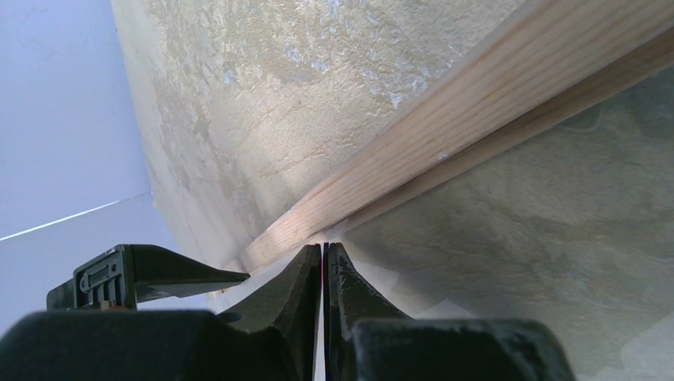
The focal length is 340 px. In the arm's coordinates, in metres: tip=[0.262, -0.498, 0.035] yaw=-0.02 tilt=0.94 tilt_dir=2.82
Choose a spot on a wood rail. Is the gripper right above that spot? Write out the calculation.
Wood rail: pixel (445, 152)
Spot straight below the gripper: (349, 238)
Error right in the picture ~ 0.042 m
Error up in the picture ~ 0.061 m
Picture right, in the arm's axes = (cos(yaw), sin(yaw)) = (cos(-0.02), sin(-0.02)) = (1.000, -0.020)
Picture up, in the arm's axes = (-sin(yaw), cos(yaw)) = (0.020, 1.000)
Move = error right * picture right + error up * picture up = 0.042 * (1.000, -0.020) + 0.061 * (0.020, 1.000) = (0.043, 0.060) m
Goal = tip + move = (0.262, -0.498) + (0.043, 0.060) = (0.305, -0.438) m
Length of the move = sqrt(0.043**2 + 0.060**2) = 0.074 m
Lined up (within 0.02 m)? 0.074 >= 0.02, so no
